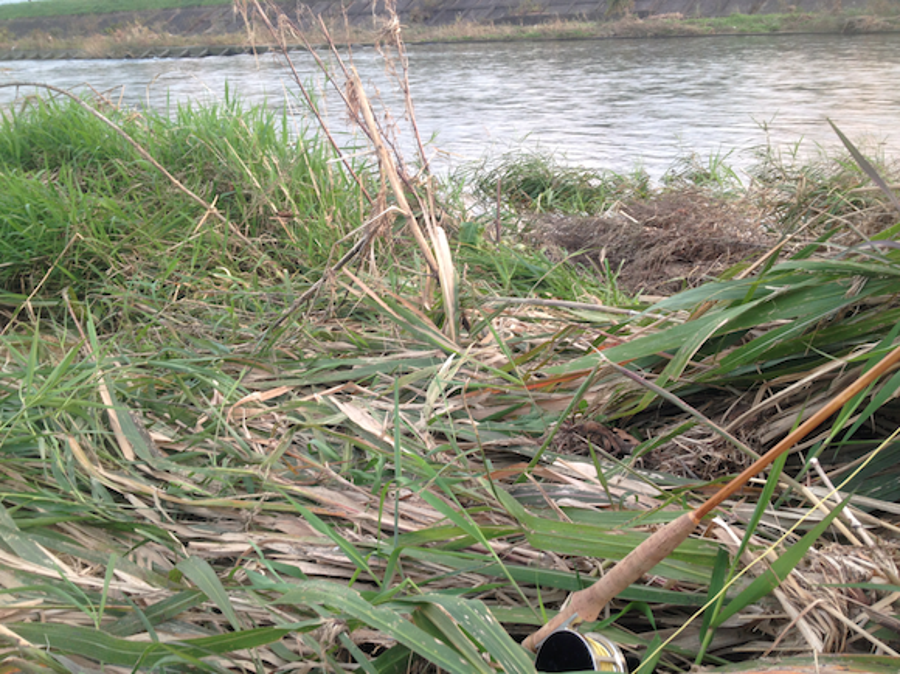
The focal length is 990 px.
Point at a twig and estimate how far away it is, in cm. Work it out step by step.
Pixel: (576, 306)
Edges: (486, 297), (681, 322)
Size in pixels = √((681 − 486)² + (322 − 297)²) = 197 px
Actual size ≈ 40.0 cm
Depth = focal length × actual size ÷ size in pixels = 990 × 40.0 ÷ 197 = 201.0 cm
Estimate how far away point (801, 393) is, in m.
1.814
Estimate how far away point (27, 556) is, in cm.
171.3
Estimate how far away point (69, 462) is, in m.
1.881
